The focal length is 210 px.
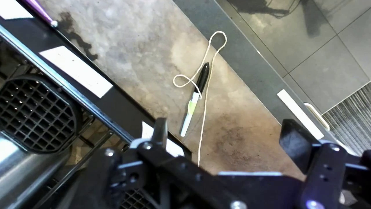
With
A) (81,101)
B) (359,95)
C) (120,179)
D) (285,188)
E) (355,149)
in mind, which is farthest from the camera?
(355,149)

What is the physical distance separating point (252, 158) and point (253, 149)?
2.2 cm

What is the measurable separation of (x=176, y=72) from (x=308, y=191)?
0.31 m

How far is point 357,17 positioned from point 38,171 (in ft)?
4.98

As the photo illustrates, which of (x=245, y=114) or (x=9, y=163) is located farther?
(x=245, y=114)

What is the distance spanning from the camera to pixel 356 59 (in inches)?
48.10

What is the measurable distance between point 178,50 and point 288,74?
1.10 m

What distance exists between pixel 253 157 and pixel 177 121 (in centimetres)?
16.9

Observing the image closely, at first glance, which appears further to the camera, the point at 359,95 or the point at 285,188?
the point at 359,95

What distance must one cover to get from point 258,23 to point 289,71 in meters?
0.34

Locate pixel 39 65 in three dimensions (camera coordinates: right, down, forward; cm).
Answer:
(-18.1, -4.8, 26.1)

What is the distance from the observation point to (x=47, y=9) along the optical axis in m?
0.33

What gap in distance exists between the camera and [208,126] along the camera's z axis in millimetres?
402

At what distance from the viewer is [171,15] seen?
0.33 metres

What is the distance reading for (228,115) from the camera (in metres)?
0.39

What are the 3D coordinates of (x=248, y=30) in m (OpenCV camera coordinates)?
(0.343, -0.410, 1.174)

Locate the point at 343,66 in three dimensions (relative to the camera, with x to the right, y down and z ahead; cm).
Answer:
(91.2, -22.2, 123.7)

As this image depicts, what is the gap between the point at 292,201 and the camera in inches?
3.18

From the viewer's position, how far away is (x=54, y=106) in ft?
0.92

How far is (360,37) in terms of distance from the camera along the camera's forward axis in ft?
3.87

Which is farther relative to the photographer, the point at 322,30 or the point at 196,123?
the point at 322,30

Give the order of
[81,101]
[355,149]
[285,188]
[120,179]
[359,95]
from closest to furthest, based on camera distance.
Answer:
[285,188]
[120,179]
[81,101]
[359,95]
[355,149]

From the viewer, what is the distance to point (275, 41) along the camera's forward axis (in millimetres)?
1194
